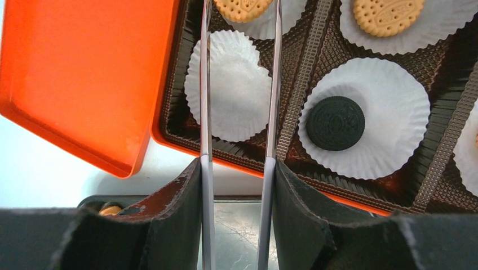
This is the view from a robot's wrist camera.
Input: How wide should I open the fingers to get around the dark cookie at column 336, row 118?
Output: It measures about 1.8 in.
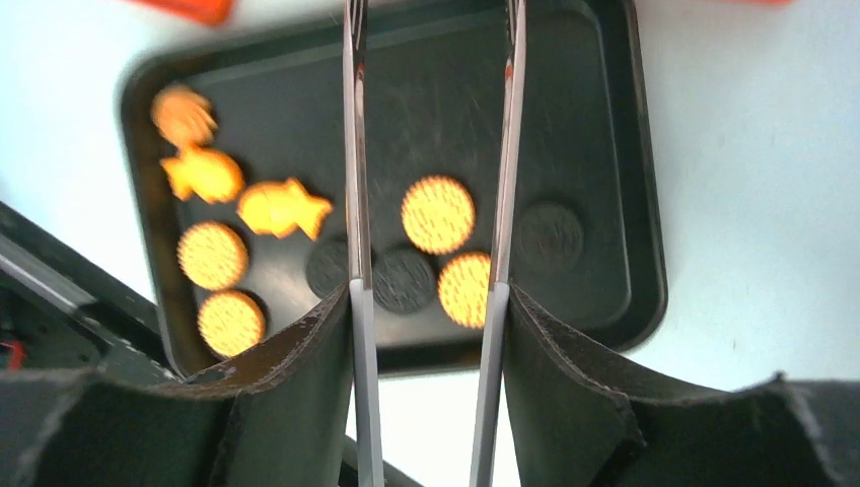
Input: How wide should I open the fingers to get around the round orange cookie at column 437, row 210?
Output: It measures about 1.9 in.
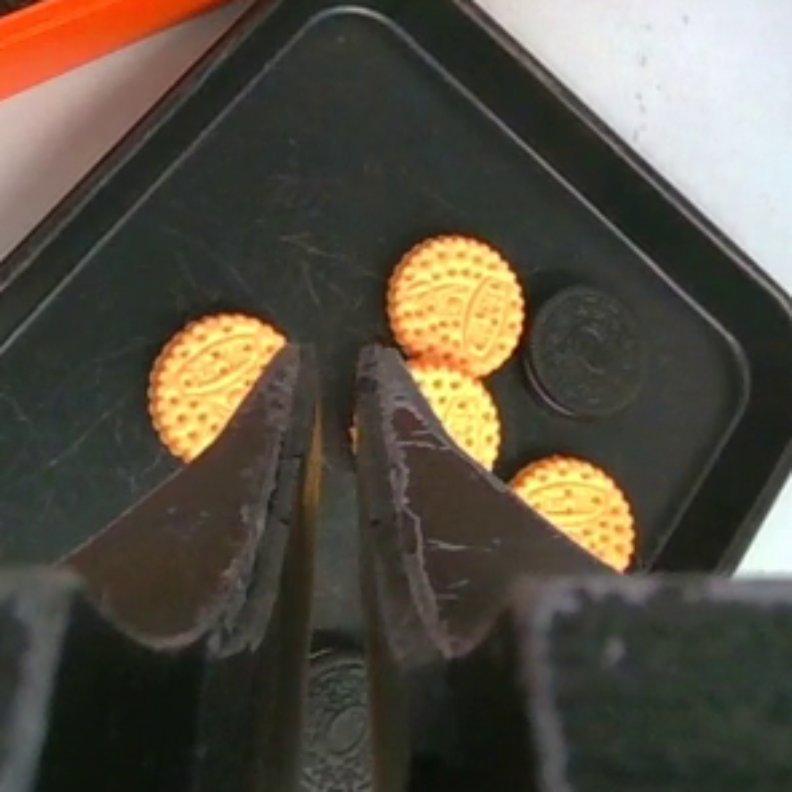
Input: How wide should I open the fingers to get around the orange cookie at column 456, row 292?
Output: It measures about 1.9 in.
